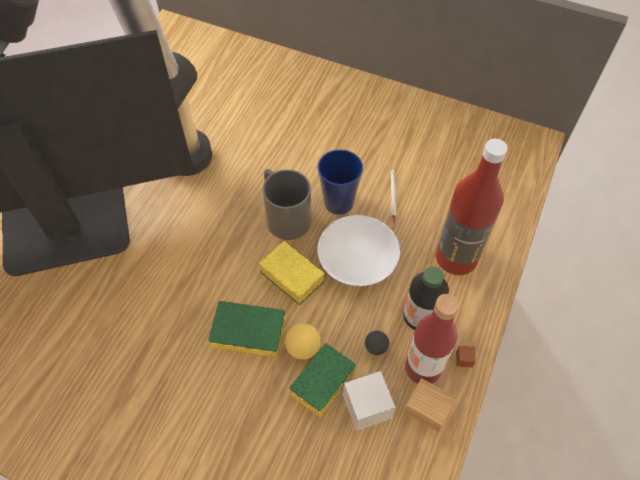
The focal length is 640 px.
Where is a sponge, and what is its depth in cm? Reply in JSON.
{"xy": [291, 272], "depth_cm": 109.2}
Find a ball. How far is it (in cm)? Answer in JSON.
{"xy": [377, 342], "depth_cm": 101.9}
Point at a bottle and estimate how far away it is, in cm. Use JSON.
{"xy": [424, 295], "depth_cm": 98.0}
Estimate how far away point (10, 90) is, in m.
0.893
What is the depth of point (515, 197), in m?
1.214
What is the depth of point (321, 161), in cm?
112.8
